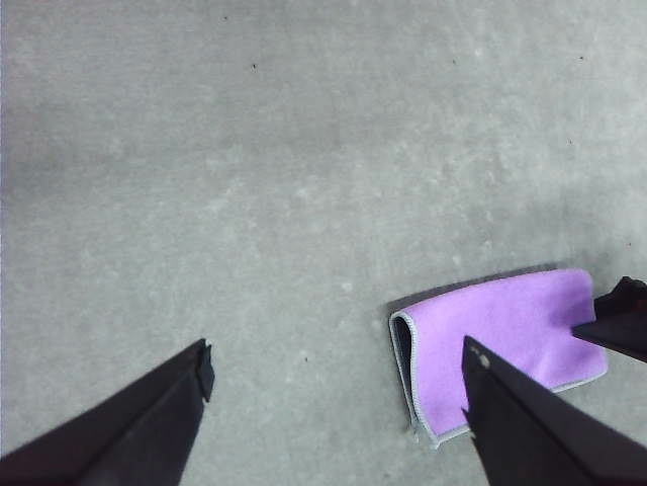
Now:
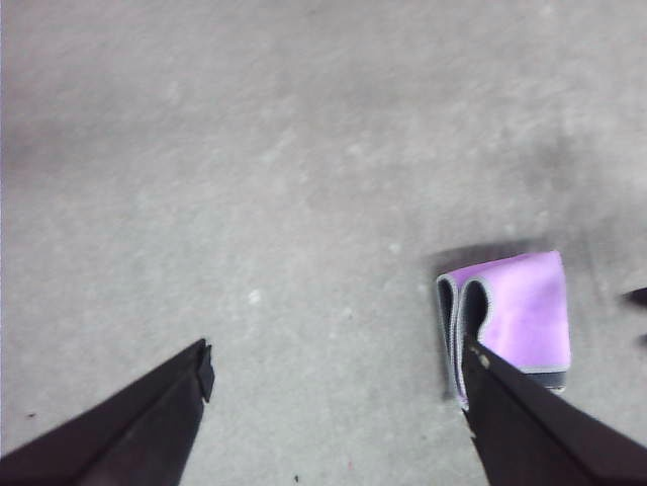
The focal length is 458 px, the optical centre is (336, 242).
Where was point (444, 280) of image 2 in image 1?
[399, 316]
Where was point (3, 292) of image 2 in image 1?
out of view
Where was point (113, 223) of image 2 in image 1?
[55, 283]
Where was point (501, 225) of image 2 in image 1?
[449, 256]
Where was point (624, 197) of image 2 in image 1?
[561, 223]
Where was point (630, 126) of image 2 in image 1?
[561, 156]
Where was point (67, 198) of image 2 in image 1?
[6, 261]
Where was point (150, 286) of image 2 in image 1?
[96, 345]
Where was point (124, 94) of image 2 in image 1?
[64, 153]
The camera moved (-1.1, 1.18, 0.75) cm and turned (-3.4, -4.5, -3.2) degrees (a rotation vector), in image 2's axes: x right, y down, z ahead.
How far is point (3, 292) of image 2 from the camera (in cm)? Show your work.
Same point in image 1: out of view, so can't triangulate
Estimated depth ≈ 28.1 cm
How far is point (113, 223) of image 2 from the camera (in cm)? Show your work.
Same point in image 1: (55, 283)
Lens distortion: small
Corrected for the turn = (55, 283) rotated by (3.4, 4.5, 3.2) degrees = (102, 241)
Shift in y = 241 − 223 = 18 px
Pixels from centre = 241 − 242 = -1 px
Depth = (focal length × move down − pixels from centre × move ahead) / shift = (458 × 1.18 − (-1) × 0.75) / 18 = (540.44 − (-0.75)) / 18 = 541.19 / 18 = 30.1 cm
